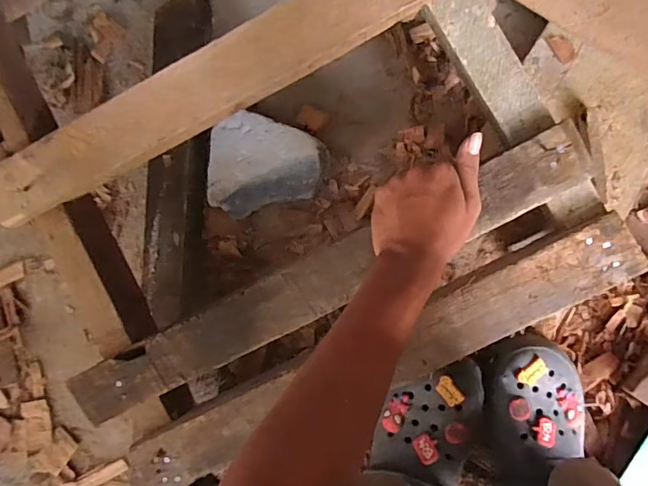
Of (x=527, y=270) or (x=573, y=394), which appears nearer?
(x=527, y=270)

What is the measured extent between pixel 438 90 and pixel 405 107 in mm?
55

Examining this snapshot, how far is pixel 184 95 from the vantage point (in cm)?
44.6

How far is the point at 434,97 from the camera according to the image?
577mm

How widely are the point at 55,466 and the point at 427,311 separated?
555 millimetres

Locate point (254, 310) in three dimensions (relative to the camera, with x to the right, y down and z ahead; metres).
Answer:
(-0.066, 0.066, 0.470)

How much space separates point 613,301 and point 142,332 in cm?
52.6

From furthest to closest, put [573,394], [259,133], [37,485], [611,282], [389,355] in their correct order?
[37,485]
[259,133]
[573,394]
[611,282]
[389,355]

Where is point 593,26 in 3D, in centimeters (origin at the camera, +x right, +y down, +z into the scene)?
(30.6, -24.6, 50.7)

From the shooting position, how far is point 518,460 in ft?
1.50

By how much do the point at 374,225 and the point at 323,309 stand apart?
10.0 centimetres

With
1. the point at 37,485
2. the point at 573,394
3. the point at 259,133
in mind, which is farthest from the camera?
the point at 37,485

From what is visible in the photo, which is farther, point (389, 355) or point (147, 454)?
point (147, 454)

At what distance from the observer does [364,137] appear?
630mm

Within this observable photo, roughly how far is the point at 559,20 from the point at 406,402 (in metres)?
0.46

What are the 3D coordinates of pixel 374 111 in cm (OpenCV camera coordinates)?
(6.8, -17.5, 62.1)

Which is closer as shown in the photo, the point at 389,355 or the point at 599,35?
the point at 389,355

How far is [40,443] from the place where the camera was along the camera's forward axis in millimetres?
676

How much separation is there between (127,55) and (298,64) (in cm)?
37.4

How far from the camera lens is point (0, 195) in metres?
0.49

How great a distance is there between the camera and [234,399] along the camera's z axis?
492mm

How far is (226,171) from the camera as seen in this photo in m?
0.56

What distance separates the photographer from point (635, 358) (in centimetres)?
49.7
